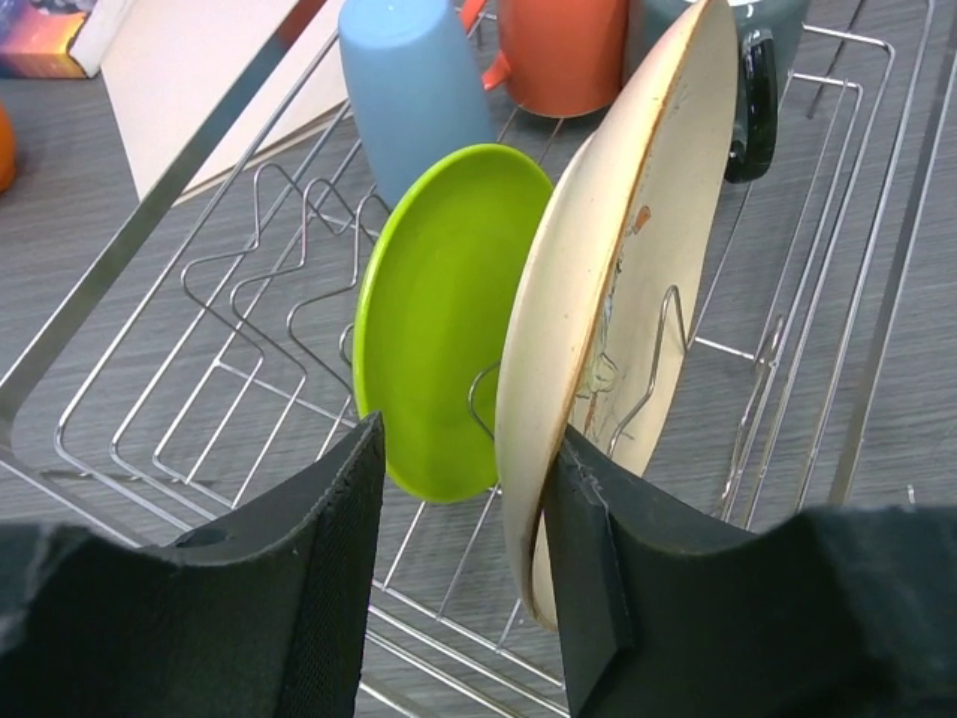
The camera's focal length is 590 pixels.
- If the beige plate near column 565, row 317 marks the destination, how far should the green plate near column 440, row 284 travel left/right, up/down and forward/back as the camera sees it? [inches]
= 1.3 right, 0.7 down and 3.6 back
- I need the light blue mug lined up with the gripper without moving the gripper. Should I move it left or right, as it appears in the image?
= right
- hey, quick one: if someone slid the light blue mug over to the beige plate near column 565, row 317, would it be getting closer to the camera or farther from it?
= closer
- To land on the light blue mug, should the beige plate near column 565, row 317 move up or down on screen?
= up
